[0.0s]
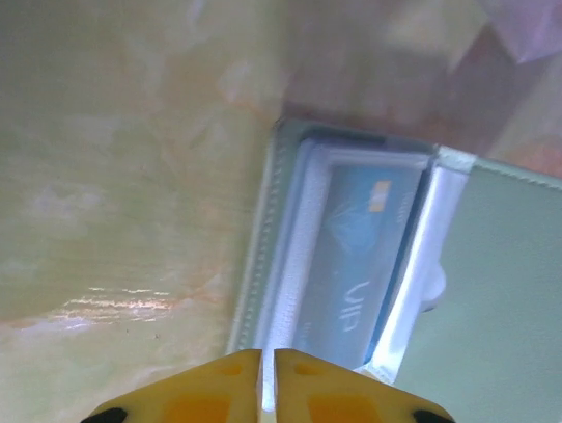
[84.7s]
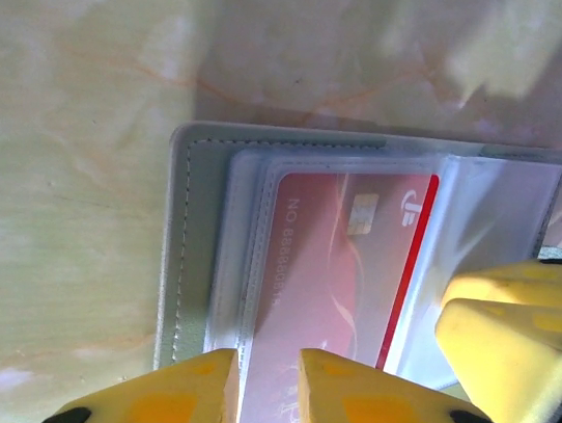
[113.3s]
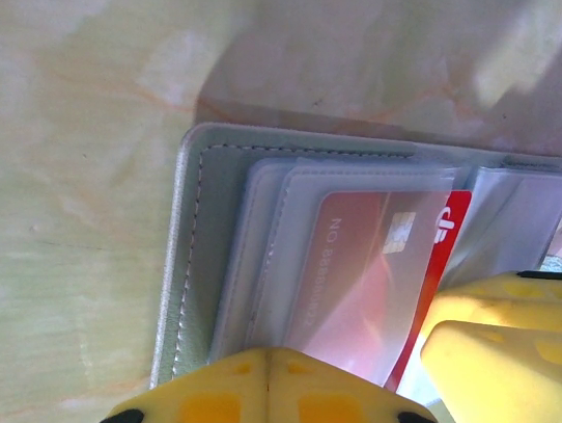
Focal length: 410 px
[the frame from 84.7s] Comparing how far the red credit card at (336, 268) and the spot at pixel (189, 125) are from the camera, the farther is the red credit card at (336, 268).
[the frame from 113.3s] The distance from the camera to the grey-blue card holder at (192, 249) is 78 millimeters.
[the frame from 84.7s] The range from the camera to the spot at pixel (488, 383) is 112 millimeters.
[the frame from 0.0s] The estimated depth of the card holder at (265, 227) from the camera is 130 millimeters.
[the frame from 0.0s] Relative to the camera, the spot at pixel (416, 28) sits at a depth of 151 millimeters.
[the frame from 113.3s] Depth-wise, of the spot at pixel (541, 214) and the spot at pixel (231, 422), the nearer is the spot at pixel (231, 422).
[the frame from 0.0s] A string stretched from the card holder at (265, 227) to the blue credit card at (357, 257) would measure 34 millimeters.
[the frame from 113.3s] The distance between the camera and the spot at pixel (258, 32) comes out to 69 millimeters.
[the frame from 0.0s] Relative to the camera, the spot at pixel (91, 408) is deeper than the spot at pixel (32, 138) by 29 millimeters.
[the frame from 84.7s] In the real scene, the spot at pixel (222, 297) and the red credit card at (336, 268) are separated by 32 millimeters, point to point.
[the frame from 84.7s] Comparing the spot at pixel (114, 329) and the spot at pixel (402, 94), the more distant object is the spot at pixel (402, 94).
